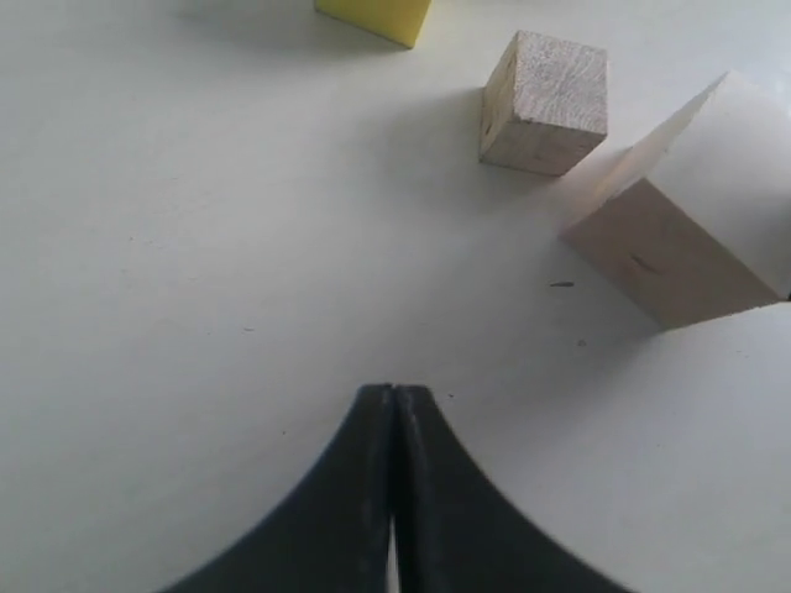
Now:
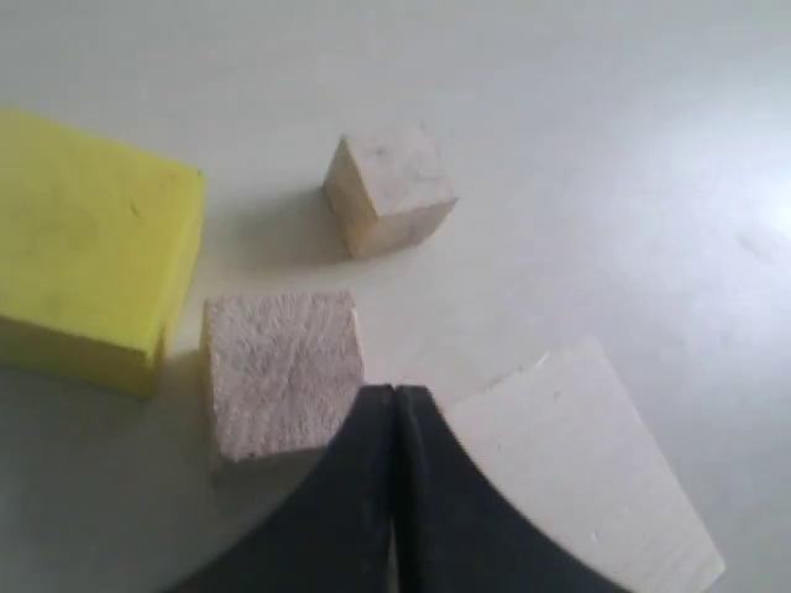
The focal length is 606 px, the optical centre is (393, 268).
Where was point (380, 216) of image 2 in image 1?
out of view
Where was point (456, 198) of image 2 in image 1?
out of view
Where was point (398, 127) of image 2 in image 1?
out of view
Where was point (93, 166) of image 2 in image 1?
out of view
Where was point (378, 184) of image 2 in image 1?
out of view
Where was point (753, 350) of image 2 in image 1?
out of view
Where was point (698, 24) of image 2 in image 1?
out of view
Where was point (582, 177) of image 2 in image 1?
out of view
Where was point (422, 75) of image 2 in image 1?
out of view
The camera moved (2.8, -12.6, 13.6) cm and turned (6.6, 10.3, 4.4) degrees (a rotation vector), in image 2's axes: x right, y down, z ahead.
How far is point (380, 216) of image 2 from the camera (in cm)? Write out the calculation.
In image 1: out of view, so can't triangulate
Depth by eye ≈ 23.6 cm
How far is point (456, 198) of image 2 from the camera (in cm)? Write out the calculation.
In image 1: out of view, so can't triangulate
Depth by eye ≈ 25.1 cm
